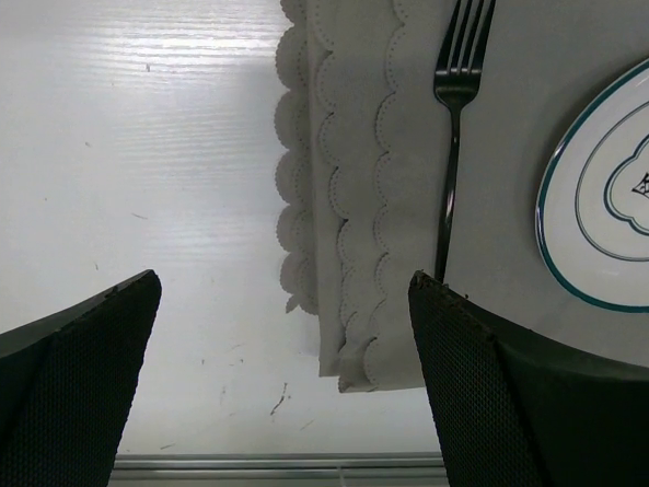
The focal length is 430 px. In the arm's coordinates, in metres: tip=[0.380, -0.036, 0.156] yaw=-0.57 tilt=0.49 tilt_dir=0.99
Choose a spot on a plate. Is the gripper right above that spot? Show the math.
Plate: pixel (591, 217)
Going straight down, the gripper lands at: (290, 170)
Gap right in the image ≈ 0.200 m
Gap up in the image ≈ -0.028 m
Image right, in the arm's axes = (cos(yaw), sin(yaw)) = (cos(-0.57), sin(-0.57)) = (0.842, -0.540)
Image up, in the arm's axes = (-sin(yaw), cos(yaw)) = (0.540, 0.842)
Move = gap right × image right + gap up × image up = 0.200 × (0.842, -0.540) + (-0.028) × (0.540, 0.842) = (0.153, -0.132) m
Target = tip + move = (0.380, -0.036) + (0.153, -0.132) = (0.533, -0.168) m
Length of the move = √(0.153² + (-0.132)²) = 0.202 m
Lined up (within 0.02 m)? 0.202 ≥ 0.02, so no
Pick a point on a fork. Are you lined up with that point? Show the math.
Fork: pixel (458, 77)
Going straight down, the gripper lands at: (290, 170)
Gap right in the image ≈ 0.097 m
Gap up in the image ≈ 0.060 m
Image right, in the arm's axes = (cos(yaw), sin(yaw)) = (cos(-0.57), sin(-0.57)) = (0.842, -0.540)
Image up, in the arm's axes = (-sin(yaw), cos(yaw)) = (0.540, 0.842)
Move = gap right × image right + gap up × image up = 0.097 × (0.842, -0.540) + 0.060 × (0.540, 0.842) = (0.114, -0.002) m
Target = tip + move = (0.380, -0.036) + (0.114, -0.002) = (0.494, -0.038) m
Length of the move = √(0.114² + (-0.002)²) = 0.114 m
Lined up (within 0.02 m)? 0.114 ≥ 0.02, so no
